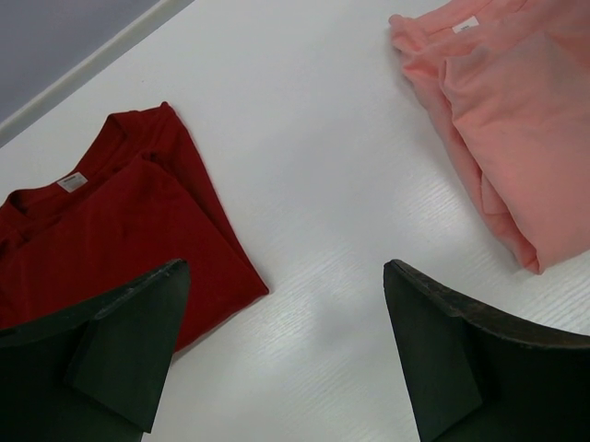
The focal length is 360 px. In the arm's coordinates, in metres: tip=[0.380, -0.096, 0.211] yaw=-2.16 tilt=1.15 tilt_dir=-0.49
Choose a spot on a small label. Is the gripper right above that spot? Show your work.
Small label: pixel (75, 181)
Where the gripper would land: (335, 293)
Error right in the picture ~ -0.281 m
Error up in the picture ~ 0.125 m
Picture right, in the arm's axes = (cos(yaw), sin(yaw)) = (cos(-2.16), sin(-2.16)) = (-0.556, -0.831)
Picture up, in the arm's axes = (-sin(yaw), cos(yaw)) = (0.831, -0.556)
Move = error right * picture right + error up * picture up = -0.281 * (-0.556, -0.831) + 0.125 * (0.831, -0.556) = (0.260, 0.164) m
New position = tip + move = (0.380, -0.096) + (0.260, 0.164) = (0.640, 0.068) m
Length of the move = sqrt(0.260**2 + 0.164**2) = 0.307 m
Lined up (within 0.02 m)? 0.307 >= 0.02, so no
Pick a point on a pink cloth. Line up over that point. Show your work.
Pink cloth: pixel (502, 83)
Where the gripper would land: (335, 293)
Error right in the picture ~ 0.149 m
Error up in the picture ~ 0.164 m
Picture right, in the arm's axes = (cos(yaw), sin(yaw)) = (cos(-2.16), sin(-2.16)) = (-0.556, -0.831)
Picture up, in the arm's axes = (-sin(yaw), cos(yaw)) = (0.831, -0.556)
Move = error right * picture right + error up * picture up = 0.149 * (-0.556, -0.831) + 0.164 * (0.831, -0.556) = (0.053, -0.215) m
New position = tip + move = (0.380, -0.096) + (0.053, -0.215) = (0.433, -0.311) m
Length of the move = sqrt(0.053**2 + (-0.215)**2) = 0.221 m
Lined up before the move (within 0.02 m)? 0.221 >= 0.02, so no
